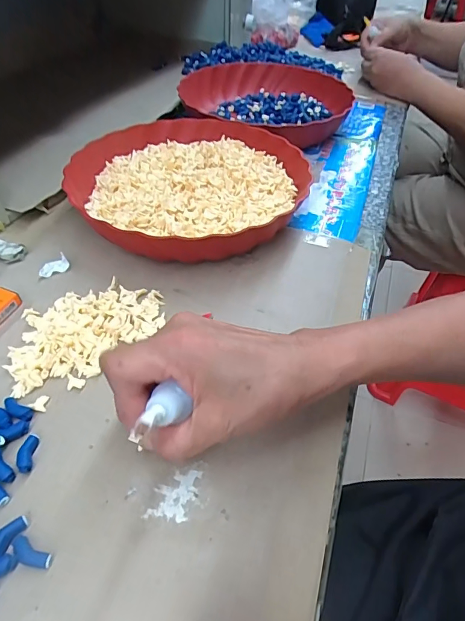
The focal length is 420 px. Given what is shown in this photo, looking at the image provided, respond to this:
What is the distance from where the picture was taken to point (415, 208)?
2.678 ft

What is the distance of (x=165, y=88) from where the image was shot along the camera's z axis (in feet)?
2.40

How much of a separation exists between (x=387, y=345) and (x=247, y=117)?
483mm

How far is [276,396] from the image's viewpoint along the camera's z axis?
0.23 m

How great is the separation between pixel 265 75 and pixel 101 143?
33.1cm

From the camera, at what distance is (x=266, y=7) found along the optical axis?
85.2cm

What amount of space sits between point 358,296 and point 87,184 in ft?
1.00

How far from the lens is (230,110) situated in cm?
64.4

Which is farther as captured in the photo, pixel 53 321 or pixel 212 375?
pixel 53 321

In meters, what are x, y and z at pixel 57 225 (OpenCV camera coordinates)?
(-0.179, -0.087, 0.434)

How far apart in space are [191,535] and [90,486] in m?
0.07

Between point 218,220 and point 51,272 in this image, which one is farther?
point 218,220

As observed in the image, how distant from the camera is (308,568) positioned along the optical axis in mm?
235

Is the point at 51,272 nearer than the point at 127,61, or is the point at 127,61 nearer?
the point at 51,272

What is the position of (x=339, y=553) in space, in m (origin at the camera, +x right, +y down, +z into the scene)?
(0.086, 0.195, 0.341)

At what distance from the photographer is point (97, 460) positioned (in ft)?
0.87

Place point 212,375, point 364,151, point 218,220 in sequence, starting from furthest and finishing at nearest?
point 364,151 → point 218,220 → point 212,375

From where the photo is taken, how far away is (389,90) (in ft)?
2.43

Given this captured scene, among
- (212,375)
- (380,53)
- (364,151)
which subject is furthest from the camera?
(380,53)

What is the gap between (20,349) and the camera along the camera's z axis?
31.9 centimetres

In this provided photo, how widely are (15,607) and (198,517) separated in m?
0.10

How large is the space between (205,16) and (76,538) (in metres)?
0.80

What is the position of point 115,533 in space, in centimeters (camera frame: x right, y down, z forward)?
(-6.5, 12.4, 23.6)
